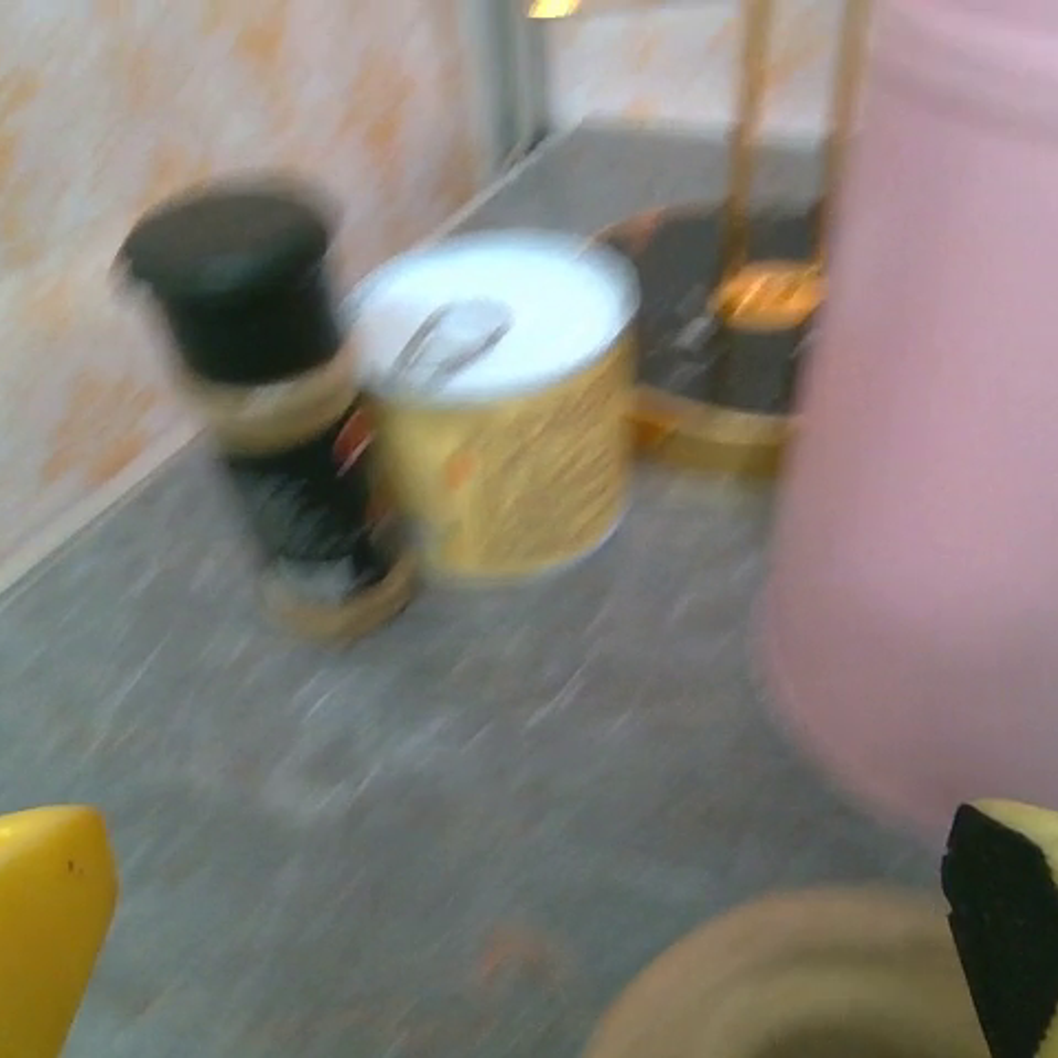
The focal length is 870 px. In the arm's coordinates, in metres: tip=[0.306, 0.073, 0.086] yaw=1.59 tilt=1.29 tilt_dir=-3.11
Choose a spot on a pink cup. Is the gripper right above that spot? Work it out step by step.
Pink cup: pixel (1008, 419)
Where the gripper would land: below the picture
Gap right in the picture: about 0.069 m
Gap up in the picture: about 0.051 m
Picture right, in the arm's axes = (cos(yaw), sin(yaw)) = (cos(1.59), sin(1.59)) = (-0.019, 1.000)
Picture up, in the arm's axes = (-sin(yaw), cos(yaw)) = (-1.000, -0.019)
Move = gap right * picture right + gap up * picture up = 0.069 * (-0.019, 1.000) + 0.051 * (-1.000, -0.019) = (-0.052, 0.068) m
Goal = tip + move = (0.306, 0.073) + (-0.052, 0.068) = (0.254, 0.141) m
Length of the move = sqrt((-0.052)^2 + 0.068^2) = 0.086 m
Lined up (within 0.02 m)? 0.086 >= 0.02, so no
